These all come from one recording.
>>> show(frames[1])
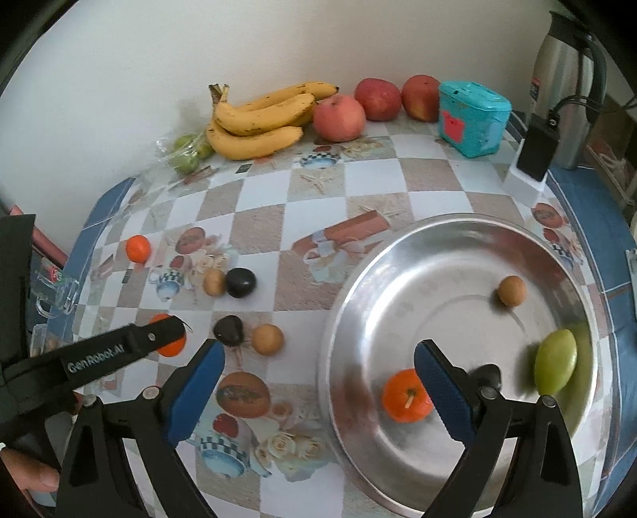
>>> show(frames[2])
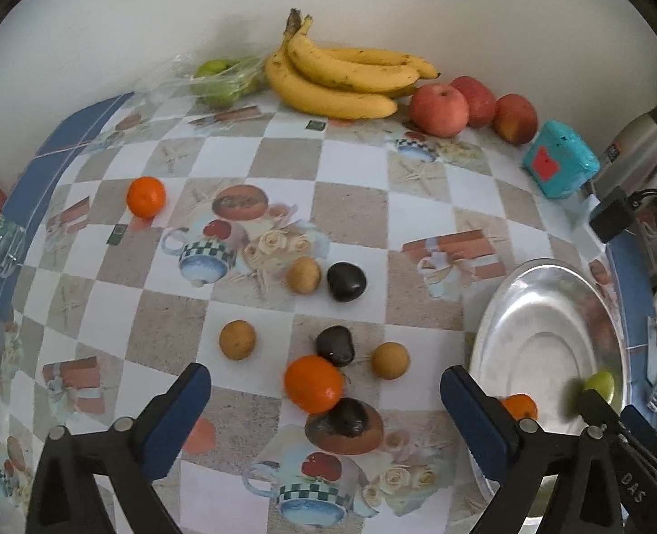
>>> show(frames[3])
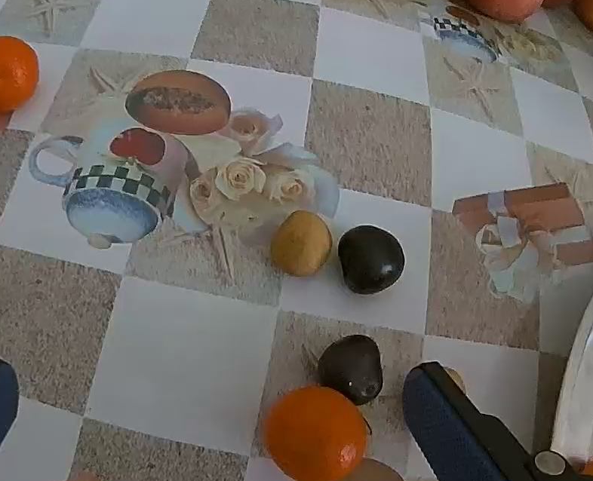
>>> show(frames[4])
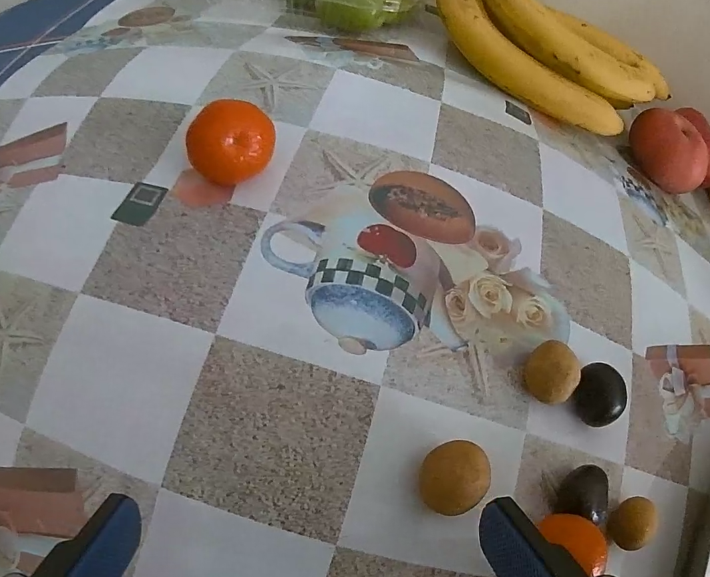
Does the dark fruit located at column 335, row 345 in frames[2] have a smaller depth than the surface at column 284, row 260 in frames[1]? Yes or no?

Yes.

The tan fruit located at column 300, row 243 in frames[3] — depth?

18.4 cm.

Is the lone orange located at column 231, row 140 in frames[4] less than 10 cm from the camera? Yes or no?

No.

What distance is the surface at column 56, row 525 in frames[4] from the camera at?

10.4 cm.

